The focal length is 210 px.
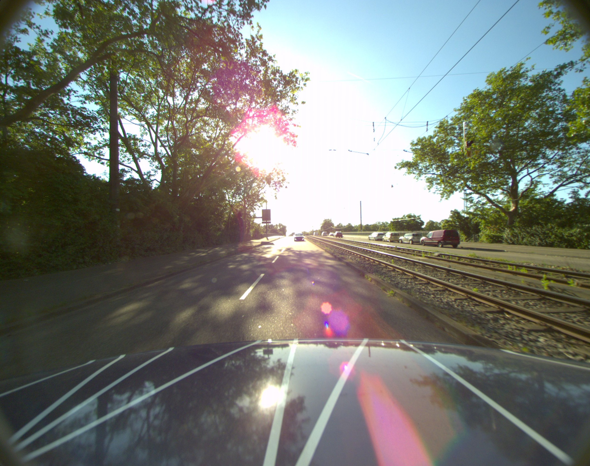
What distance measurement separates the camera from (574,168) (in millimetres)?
20976

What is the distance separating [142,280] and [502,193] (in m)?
32.9

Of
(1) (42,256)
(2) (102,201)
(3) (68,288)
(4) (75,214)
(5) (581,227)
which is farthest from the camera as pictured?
(5) (581,227)

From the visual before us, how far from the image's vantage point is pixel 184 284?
7.15 metres

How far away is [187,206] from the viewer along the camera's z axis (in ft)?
53.8

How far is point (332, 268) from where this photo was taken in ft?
30.6

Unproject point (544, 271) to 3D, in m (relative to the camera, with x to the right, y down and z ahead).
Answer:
(8.99, 1.31, 7.49)

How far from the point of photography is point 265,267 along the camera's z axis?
10.1m

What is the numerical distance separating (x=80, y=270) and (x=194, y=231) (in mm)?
10235

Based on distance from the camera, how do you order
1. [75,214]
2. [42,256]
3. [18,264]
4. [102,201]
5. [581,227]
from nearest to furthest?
[18,264] → [42,256] → [75,214] → [102,201] → [581,227]

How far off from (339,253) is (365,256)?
2.06 m

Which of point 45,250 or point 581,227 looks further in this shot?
point 581,227

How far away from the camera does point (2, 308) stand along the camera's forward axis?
4704mm

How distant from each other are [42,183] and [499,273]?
1606 cm

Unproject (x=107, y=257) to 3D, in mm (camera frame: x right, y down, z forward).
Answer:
(-9340, 1071, 10249)

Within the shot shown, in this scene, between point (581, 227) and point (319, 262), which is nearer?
point (319, 262)

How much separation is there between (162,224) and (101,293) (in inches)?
400

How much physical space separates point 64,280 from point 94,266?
2.50m

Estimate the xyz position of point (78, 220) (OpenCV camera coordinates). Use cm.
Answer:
(-916, -61, 874)

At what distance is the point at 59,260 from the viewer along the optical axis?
7.95 metres

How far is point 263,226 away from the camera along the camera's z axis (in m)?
51.1

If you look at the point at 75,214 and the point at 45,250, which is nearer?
the point at 45,250

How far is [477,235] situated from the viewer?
26.8 metres
